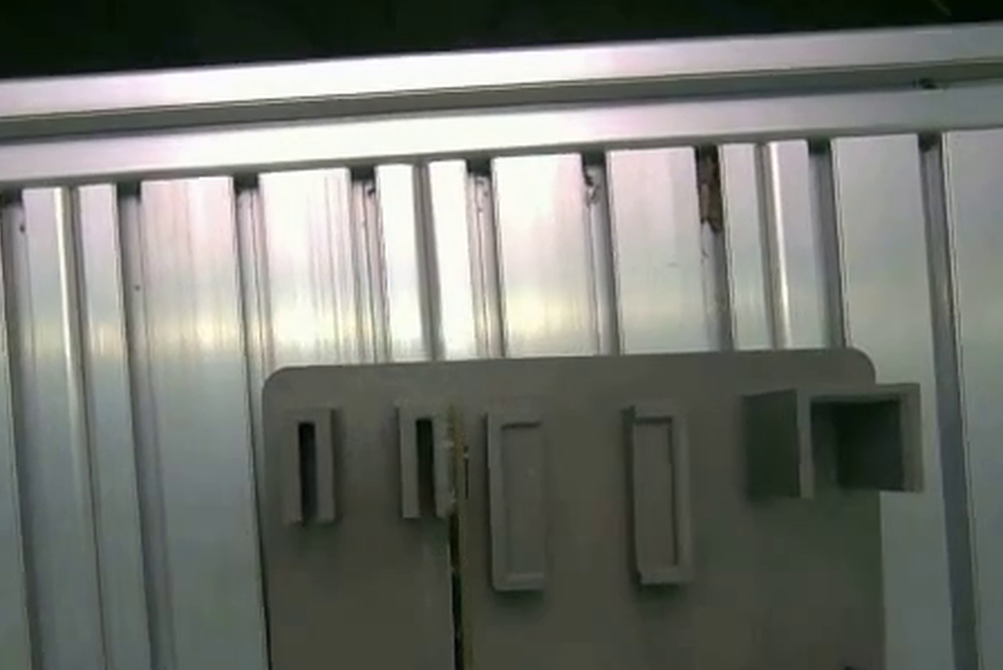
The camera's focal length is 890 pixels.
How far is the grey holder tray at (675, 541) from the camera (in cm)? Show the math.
Physical span ~ 20.5 cm
Opposite edges: (272, 644), (881, 622)
Apparent span = sqrt((881 - 272)**2 + (644 - 622)**2) = 609 px
Distance = focal length * physical span / apparent span = 890 * 20.5 / 609 = 30.0 cm
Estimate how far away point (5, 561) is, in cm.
29.8
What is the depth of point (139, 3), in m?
1.10
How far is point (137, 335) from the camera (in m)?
0.30
